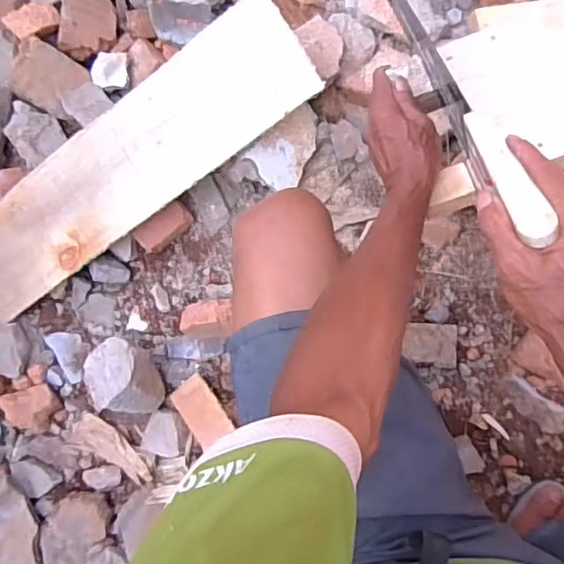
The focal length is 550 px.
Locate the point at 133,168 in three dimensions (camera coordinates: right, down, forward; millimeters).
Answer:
(-198, -157, 771)

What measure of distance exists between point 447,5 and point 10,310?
78.1cm

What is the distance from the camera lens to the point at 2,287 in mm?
863

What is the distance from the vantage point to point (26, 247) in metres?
0.849

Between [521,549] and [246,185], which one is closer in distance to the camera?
[521,549]

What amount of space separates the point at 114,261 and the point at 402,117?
0.508m

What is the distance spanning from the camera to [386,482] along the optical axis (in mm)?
478

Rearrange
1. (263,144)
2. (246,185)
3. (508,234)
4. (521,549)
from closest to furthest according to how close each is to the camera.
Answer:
(508,234)
(521,549)
(263,144)
(246,185)

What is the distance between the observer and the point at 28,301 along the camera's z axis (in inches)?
34.02

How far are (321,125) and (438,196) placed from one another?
30.1 centimetres

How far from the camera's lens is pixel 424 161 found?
0.500m

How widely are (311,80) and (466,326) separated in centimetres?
38.6

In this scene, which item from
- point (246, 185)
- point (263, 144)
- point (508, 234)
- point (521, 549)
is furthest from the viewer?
point (246, 185)

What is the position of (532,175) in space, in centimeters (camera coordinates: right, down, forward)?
(16.9, -7.3, 35.2)

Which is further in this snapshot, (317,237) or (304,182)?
(304,182)

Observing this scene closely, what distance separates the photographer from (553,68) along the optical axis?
0.516m

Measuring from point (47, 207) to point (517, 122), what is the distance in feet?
2.116

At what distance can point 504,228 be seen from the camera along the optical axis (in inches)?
13.88

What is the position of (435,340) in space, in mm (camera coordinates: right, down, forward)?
(208, 77, 733)

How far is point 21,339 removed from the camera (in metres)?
0.883

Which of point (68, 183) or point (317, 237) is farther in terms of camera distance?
point (68, 183)

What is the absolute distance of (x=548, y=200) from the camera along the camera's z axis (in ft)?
1.123

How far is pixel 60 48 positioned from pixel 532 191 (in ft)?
2.410
